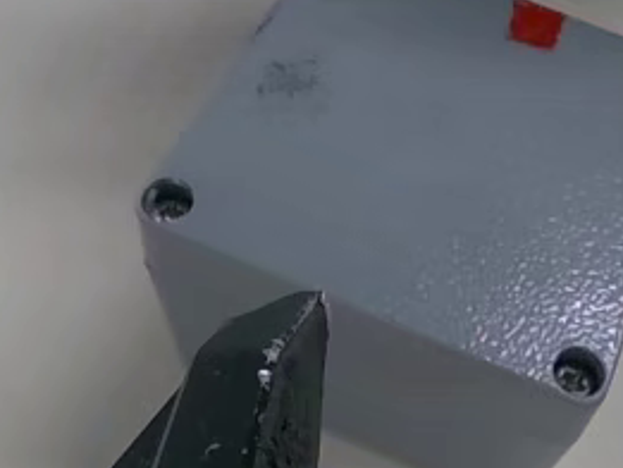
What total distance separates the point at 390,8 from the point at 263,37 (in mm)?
23

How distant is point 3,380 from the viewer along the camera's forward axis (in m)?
0.189

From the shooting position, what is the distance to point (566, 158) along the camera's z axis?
0.149 m

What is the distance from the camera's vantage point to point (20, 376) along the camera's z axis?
0.623ft

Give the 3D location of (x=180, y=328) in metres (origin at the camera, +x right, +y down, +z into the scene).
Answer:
(-0.022, 0.016, 0.168)

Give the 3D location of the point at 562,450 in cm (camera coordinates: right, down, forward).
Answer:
(3.9, 3.4, 14.4)

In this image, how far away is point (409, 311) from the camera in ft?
0.439

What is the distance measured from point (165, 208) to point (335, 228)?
0.087 ft

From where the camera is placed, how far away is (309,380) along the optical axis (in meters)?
0.089

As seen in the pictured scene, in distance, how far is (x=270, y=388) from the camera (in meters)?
0.074

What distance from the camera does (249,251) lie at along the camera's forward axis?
0.139 metres

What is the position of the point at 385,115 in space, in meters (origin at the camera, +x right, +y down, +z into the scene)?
(0.012, -0.019, 0.153)

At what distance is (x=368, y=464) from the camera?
178 mm

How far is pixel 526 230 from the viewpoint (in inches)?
5.58

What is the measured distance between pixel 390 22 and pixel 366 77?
0.013 m

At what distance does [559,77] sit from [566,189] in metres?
0.023
